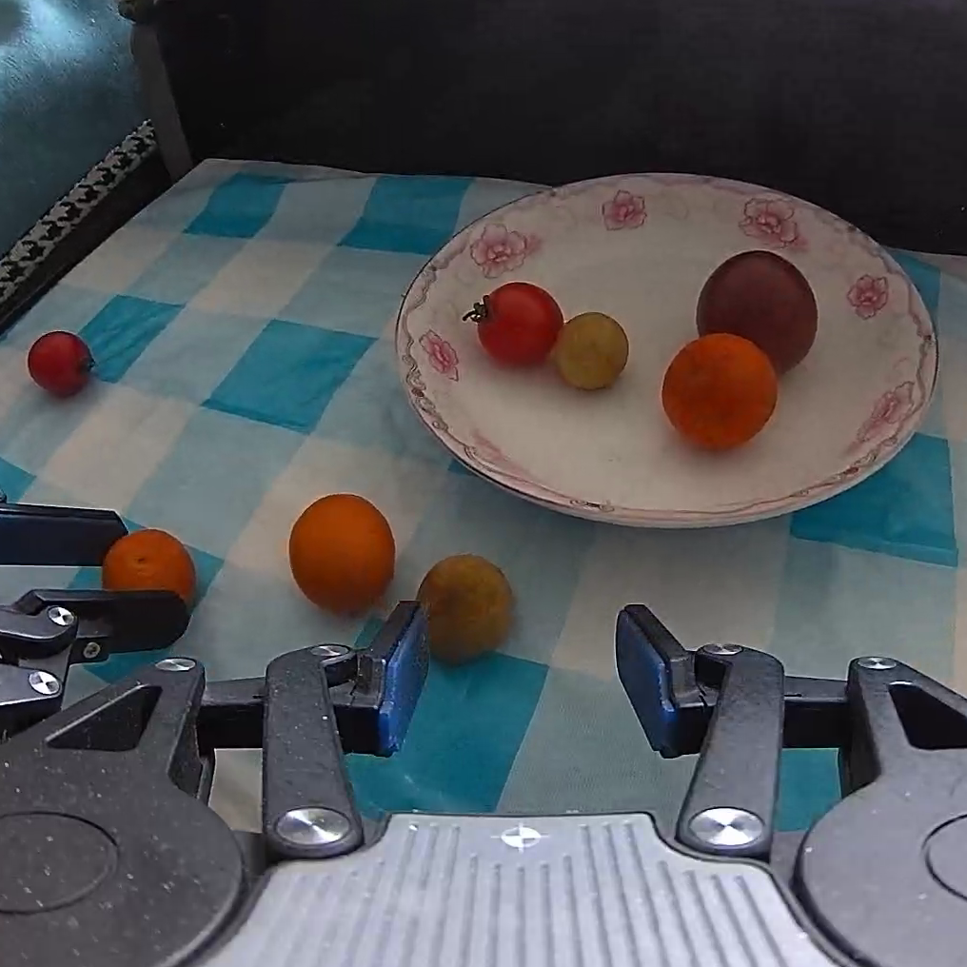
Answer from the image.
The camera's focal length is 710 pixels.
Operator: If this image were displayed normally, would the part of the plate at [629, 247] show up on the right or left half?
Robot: right
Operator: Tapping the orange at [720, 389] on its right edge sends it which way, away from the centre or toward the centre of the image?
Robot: toward the centre
